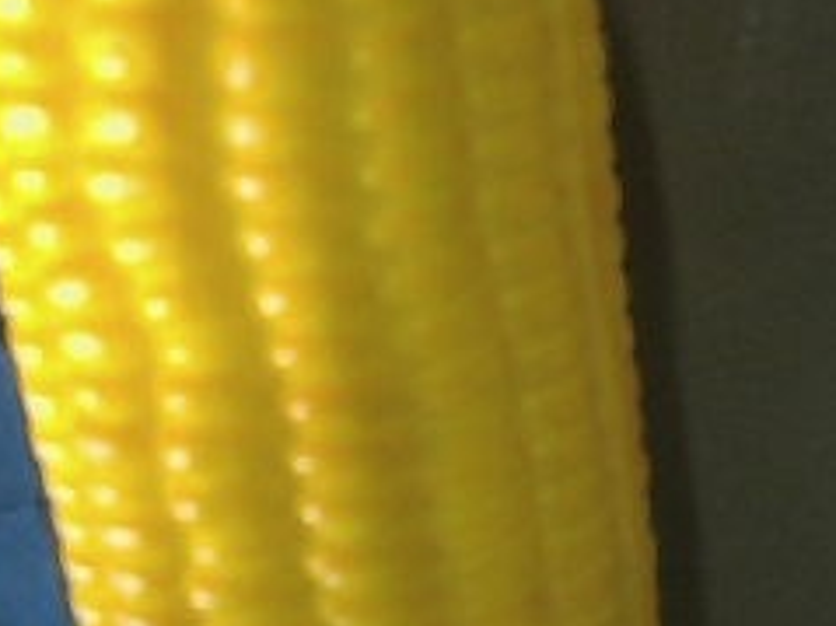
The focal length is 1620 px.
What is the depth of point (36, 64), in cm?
10.9
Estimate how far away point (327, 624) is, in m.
0.117
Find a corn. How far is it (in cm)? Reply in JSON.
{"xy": [271, 26], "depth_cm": 10.7}
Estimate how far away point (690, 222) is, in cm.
15.5
